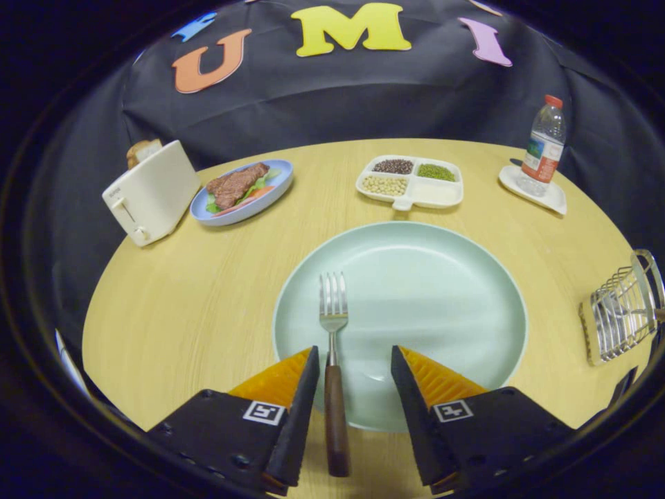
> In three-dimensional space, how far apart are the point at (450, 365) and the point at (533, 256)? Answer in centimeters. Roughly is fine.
around 19 centimeters
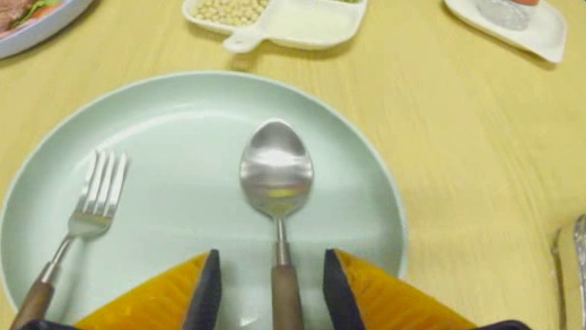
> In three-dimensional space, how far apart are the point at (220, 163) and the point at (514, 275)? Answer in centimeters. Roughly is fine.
around 18 centimeters
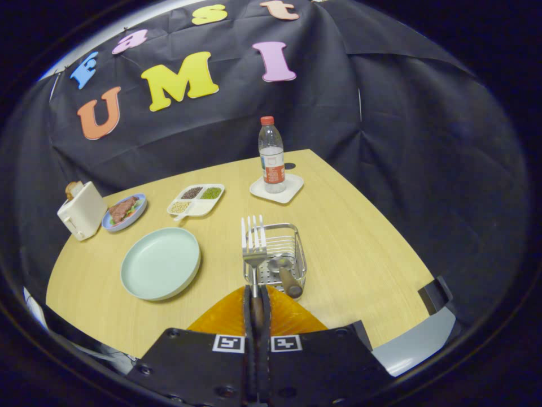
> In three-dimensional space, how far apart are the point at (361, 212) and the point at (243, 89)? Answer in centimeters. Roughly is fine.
around 78 centimeters
